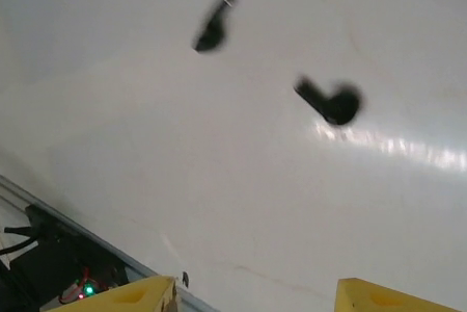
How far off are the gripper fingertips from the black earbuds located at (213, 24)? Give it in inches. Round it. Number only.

6

